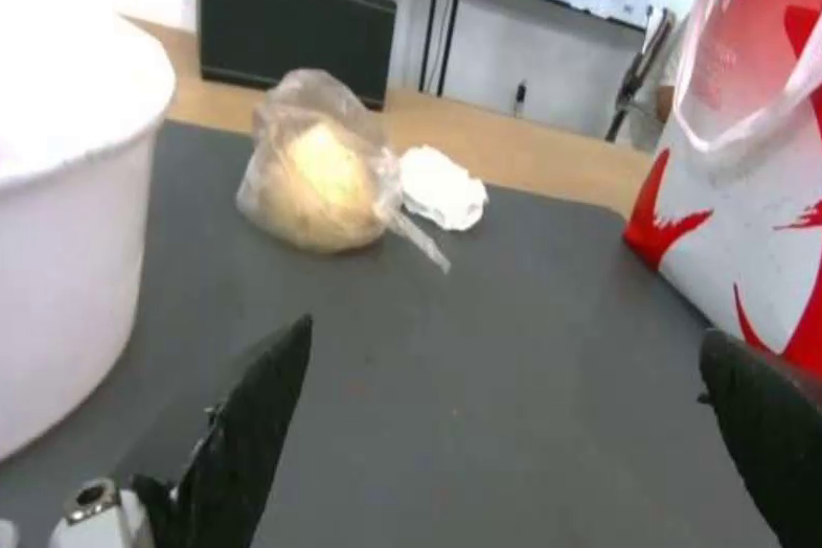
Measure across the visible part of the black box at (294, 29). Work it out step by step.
Real span ≈ 19.8 cm
Edges: (198, 16), (391, 43)
Apparent span = √((391 - 198)² + (43 - 16)²) = 195 px
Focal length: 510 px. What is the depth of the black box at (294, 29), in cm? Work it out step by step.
Distance from the camera = focal length · real span / apparent span = 510 · 19.8 / 195 = 51.8 cm
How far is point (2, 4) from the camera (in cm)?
24.9
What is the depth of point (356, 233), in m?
0.340
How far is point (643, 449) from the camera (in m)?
0.291
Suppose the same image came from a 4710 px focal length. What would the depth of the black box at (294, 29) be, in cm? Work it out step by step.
Distance from the camera = focal length · real span / apparent span = 4710 · 19.8 / 195 = 478.2 cm
